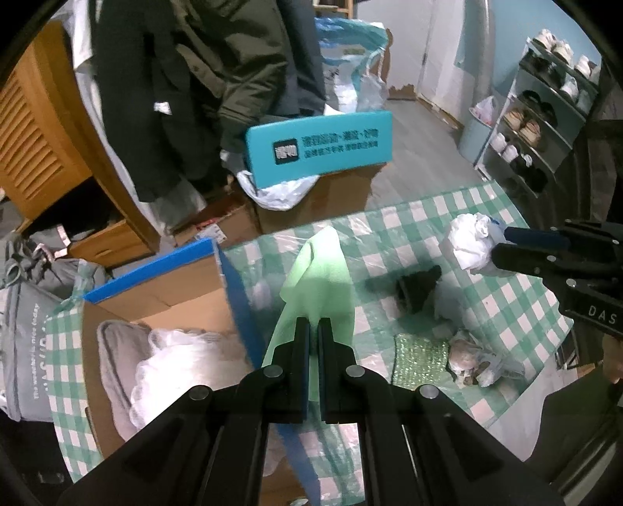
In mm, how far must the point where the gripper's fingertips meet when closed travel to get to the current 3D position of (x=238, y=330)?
86

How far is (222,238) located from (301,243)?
0.427m

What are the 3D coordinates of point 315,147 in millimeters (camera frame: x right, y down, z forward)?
(11, -240, 461)

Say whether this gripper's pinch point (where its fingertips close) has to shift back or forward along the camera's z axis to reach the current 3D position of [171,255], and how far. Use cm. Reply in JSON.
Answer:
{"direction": "forward", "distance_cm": 10.0}

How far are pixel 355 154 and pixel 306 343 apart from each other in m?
0.504

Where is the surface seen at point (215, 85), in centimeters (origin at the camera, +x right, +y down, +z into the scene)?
(-20.4, -37.9, 37.9)

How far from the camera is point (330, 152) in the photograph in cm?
47.9

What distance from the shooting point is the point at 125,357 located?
0.208 metres

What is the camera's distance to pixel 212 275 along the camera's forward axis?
290mm

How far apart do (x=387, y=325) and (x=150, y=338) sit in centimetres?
29.8

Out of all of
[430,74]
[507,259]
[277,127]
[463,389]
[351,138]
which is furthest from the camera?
[430,74]

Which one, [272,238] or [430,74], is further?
[430,74]

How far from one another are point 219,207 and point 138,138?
395mm

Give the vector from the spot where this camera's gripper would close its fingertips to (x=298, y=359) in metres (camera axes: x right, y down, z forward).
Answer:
(-0.004, 0.003, -0.045)

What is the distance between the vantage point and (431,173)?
3.251 ft

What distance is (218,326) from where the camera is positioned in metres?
0.304

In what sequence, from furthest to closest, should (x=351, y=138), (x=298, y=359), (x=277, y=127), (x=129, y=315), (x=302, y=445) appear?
(x=351, y=138)
(x=277, y=127)
(x=129, y=315)
(x=302, y=445)
(x=298, y=359)

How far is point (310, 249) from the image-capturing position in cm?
13.6

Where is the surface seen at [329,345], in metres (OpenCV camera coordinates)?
(0.008, 0.034, 0.093)

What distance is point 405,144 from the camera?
43.32 inches

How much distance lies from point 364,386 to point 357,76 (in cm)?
57.9

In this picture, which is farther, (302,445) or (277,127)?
(277,127)

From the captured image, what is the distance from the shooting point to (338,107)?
45.8 centimetres

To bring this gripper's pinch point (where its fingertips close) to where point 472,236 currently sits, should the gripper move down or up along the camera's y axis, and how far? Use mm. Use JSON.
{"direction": "up", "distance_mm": 51}

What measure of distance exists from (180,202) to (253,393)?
0.766m

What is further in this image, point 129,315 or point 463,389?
point 129,315

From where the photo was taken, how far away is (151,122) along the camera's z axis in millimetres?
343
